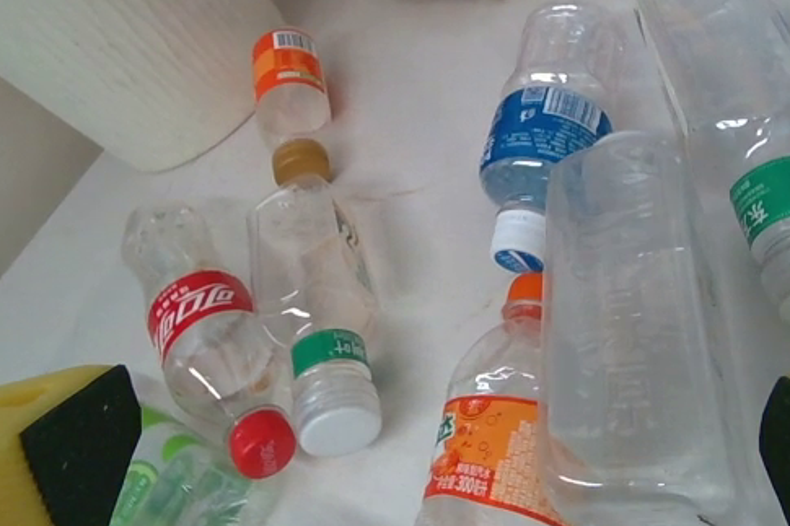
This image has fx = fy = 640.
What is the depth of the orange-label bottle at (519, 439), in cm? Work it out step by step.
Actual size ≈ 3.9 cm
Opposite edges: (500, 507), (530, 402)
Size in pixels = sqrt((530 - 500)^2 + (507 - 402)^2) = 109 px
Depth = focal length * actual size / size in pixels = 640 * 3.9 / 109 = 22.9 cm
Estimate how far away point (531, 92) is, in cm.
33.3
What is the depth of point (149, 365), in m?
0.441
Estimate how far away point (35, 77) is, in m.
0.509
